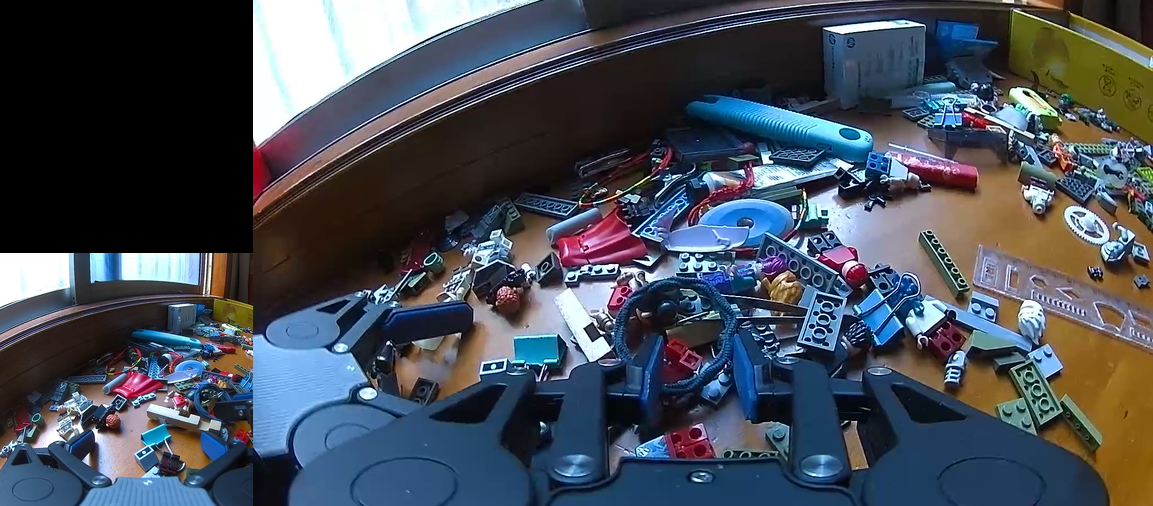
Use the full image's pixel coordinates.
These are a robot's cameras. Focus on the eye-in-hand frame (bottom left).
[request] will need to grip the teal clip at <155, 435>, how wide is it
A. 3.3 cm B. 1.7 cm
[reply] B. 1.7 cm
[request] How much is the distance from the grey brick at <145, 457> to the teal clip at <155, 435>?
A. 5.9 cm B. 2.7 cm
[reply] B. 2.7 cm
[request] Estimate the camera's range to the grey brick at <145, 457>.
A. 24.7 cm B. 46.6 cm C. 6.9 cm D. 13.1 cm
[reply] D. 13.1 cm
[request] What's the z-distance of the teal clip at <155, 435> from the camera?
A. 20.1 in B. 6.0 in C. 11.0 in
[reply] B. 6.0 in
